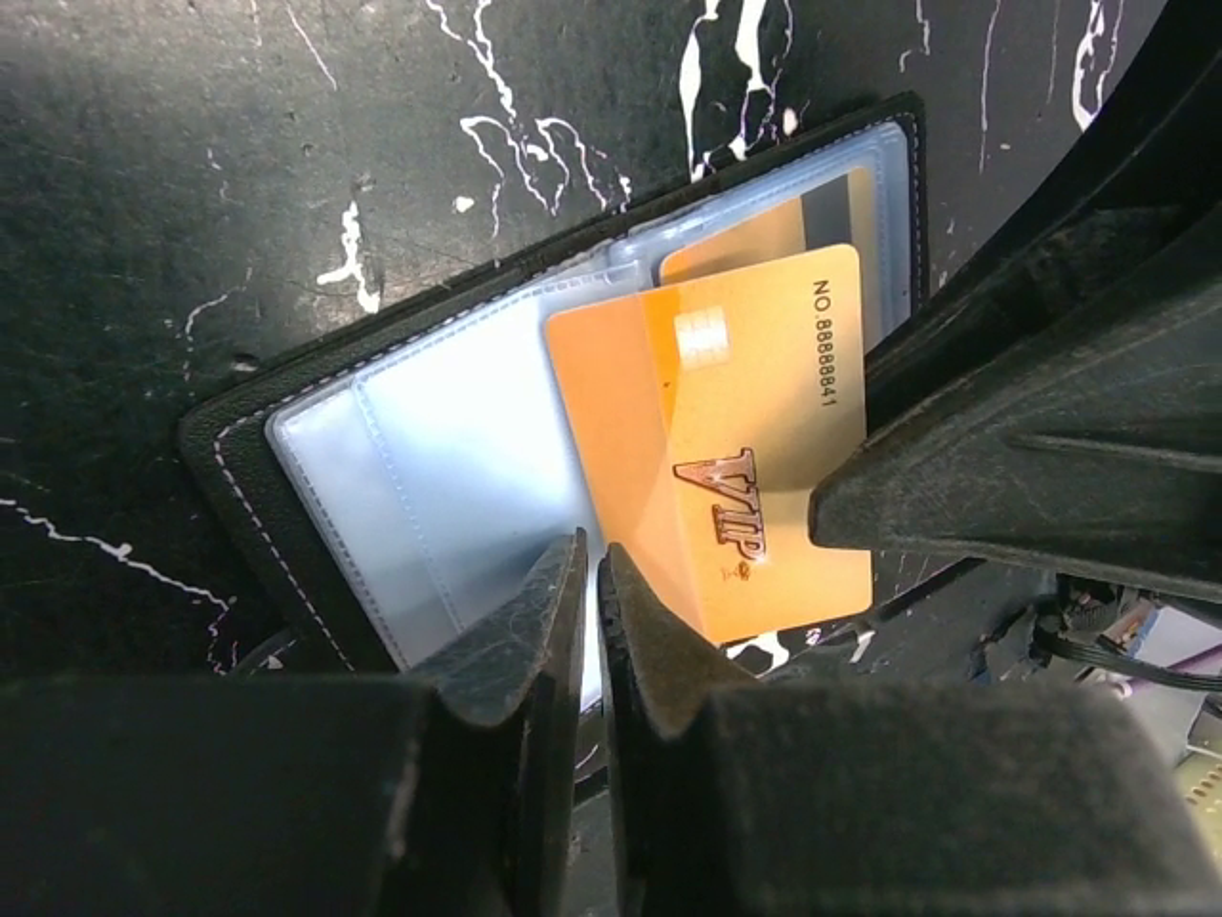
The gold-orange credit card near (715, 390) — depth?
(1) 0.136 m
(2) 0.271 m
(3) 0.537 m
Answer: (1)
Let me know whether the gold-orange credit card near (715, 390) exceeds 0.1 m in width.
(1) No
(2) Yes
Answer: (1)
